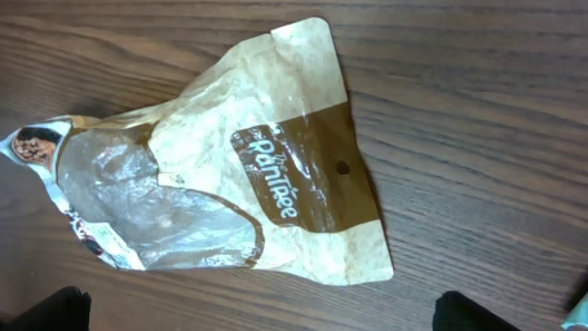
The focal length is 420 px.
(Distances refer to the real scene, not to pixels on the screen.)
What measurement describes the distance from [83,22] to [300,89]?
0.15 m

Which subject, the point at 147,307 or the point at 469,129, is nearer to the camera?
the point at 469,129

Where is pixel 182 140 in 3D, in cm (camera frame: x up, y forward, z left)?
(1.3, 22.0, 5.9)

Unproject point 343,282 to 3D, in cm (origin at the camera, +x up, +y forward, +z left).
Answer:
(-7.1, 25.7, -3.0)

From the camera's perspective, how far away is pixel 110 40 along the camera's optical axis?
0.25 m

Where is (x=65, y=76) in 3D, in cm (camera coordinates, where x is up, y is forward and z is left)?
(6.1, 27.8, 15.7)

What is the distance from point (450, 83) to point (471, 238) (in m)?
0.08

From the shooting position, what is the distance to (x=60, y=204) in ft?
0.93

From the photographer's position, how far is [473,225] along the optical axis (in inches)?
8.70

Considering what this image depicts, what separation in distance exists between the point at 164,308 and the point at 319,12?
10.80 inches

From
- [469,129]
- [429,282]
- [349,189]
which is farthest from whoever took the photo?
[429,282]

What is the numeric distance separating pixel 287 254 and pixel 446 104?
127 mm

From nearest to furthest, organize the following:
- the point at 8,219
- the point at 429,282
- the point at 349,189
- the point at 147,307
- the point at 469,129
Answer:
the point at 469,129 < the point at 349,189 < the point at 429,282 < the point at 147,307 < the point at 8,219

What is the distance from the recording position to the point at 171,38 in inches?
9.26

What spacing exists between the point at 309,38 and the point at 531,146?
114 millimetres

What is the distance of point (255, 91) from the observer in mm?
205

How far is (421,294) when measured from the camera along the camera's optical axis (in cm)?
25.1

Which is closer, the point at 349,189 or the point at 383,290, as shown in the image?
the point at 349,189

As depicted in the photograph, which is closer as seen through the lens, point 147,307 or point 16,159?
point 16,159

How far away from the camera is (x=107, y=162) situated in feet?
0.78

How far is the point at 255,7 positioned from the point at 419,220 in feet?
0.47

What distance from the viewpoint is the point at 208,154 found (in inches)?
8.81

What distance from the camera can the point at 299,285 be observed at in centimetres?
28.3
